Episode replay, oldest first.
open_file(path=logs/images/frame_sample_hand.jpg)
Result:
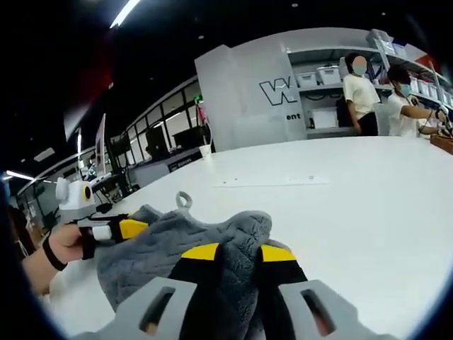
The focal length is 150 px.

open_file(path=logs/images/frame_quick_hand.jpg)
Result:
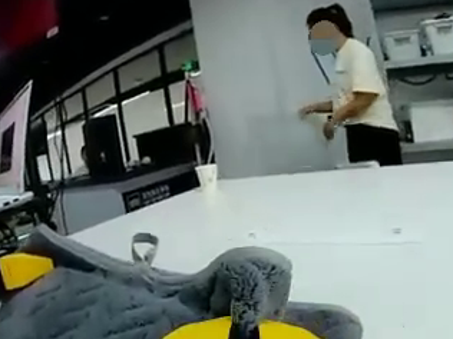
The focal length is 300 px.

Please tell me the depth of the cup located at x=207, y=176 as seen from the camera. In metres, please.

0.97

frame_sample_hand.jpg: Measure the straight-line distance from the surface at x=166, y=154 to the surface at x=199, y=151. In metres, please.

0.59

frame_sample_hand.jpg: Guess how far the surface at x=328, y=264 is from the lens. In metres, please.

0.11

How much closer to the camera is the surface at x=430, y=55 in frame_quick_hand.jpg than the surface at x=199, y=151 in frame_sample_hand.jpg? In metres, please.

0.97

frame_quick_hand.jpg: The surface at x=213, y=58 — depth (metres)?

2.75

